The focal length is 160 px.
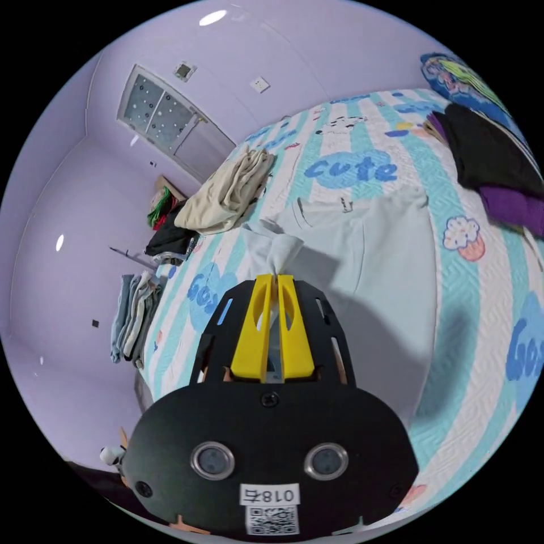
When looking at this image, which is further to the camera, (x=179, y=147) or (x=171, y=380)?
(x=179, y=147)

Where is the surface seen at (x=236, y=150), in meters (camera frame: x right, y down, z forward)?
(-0.303, -1.012, 1.013)

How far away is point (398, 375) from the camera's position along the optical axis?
126 mm

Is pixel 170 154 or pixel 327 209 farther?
pixel 170 154

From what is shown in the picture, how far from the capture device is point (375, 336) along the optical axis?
0.161 metres

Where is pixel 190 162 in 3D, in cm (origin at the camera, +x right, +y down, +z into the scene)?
(-100.2, -138.4, 146.7)

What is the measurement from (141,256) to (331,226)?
2.749 metres

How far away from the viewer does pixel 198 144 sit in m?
1.198

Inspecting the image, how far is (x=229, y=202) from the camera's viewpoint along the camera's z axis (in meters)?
0.388

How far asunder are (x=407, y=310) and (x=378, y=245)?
0.321ft

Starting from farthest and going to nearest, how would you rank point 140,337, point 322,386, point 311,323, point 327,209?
point 140,337
point 327,209
point 311,323
point 322,386

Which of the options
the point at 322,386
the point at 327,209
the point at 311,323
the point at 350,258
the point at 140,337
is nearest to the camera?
the point at 322,386

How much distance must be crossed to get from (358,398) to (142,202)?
3.031 metres

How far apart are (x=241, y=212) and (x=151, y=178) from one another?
104.27 inches

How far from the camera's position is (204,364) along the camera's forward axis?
0.061m

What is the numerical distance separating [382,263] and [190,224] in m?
0.567

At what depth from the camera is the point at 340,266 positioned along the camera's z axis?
0.733ft

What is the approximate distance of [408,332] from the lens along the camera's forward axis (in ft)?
0.454

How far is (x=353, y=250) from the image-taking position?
219 mm

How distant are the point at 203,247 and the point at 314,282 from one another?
1.465 ft

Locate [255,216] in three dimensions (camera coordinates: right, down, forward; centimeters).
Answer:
(-5.0, -16.9, 41.8)

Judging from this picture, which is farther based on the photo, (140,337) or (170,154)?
(170,154)

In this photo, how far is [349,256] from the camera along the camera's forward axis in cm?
22.1
